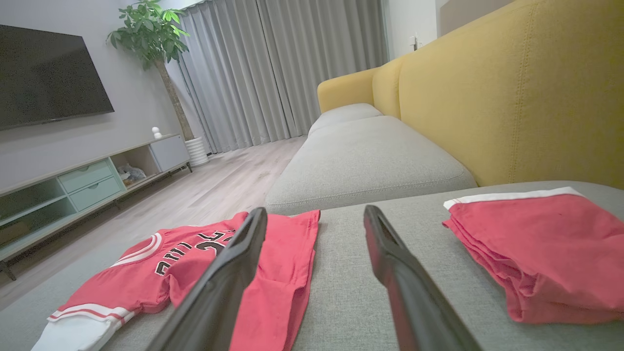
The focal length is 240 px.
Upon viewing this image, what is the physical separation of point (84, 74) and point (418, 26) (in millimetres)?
2905

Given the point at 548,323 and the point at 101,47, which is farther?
the point at 101,47

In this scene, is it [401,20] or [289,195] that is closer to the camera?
[289,195]

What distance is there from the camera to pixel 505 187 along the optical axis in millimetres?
415

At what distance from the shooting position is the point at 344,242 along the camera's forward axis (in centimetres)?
32.5

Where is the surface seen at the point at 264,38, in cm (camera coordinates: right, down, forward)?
(-65.4, -214.4, 325.6)

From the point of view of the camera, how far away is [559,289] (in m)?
0.158

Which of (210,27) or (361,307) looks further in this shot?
(210,27)

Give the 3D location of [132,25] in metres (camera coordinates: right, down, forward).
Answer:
(-2.014, -1.904, 2.579)

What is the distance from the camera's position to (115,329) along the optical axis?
26.3 cm

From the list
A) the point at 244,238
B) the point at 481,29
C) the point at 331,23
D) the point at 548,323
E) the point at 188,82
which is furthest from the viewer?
the point at 188,82

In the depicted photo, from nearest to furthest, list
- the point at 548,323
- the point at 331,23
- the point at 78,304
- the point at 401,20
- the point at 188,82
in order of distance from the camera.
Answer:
the point at 548,323 → the point at 78,304 → the point at 401,20 → the point at 331,23 → the point at 188,82

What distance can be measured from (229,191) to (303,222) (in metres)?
1.699

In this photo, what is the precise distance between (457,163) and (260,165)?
215.2 cm

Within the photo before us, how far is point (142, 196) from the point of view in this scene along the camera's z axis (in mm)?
2452

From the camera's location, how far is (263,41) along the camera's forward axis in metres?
3.267

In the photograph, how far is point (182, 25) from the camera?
329.5cm

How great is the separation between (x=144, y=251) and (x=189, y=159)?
287.9 centimetres

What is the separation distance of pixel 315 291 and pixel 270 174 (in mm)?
1931

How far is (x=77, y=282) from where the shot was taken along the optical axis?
0.405 metres

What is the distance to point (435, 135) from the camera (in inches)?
33.89

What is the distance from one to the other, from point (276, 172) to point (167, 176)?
1.777m

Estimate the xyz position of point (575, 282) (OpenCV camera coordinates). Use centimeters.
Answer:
(19.2, 6.4, 16.4)
